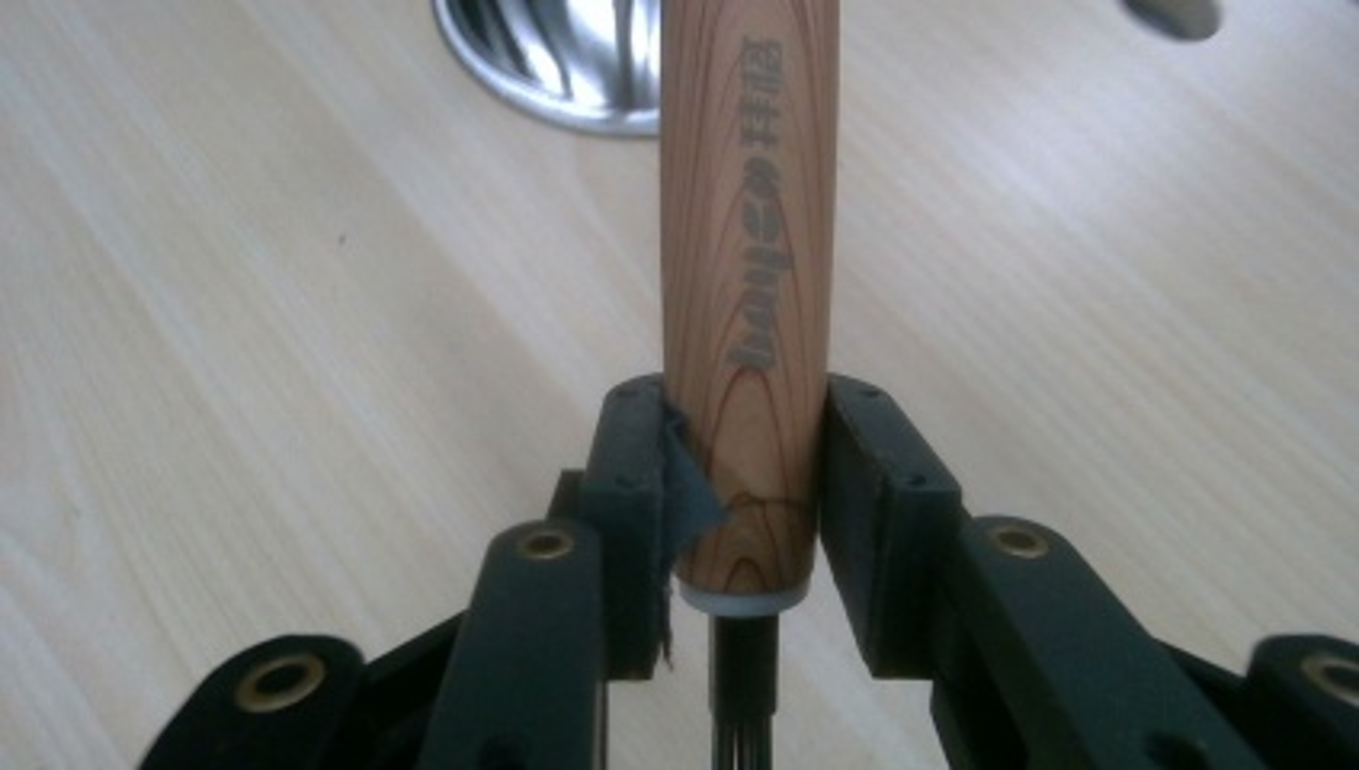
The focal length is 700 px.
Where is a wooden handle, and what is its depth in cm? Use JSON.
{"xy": [748, 49], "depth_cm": 8.1}
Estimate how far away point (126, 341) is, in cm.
20.0
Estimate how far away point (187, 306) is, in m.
0.206
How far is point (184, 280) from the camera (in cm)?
20.9
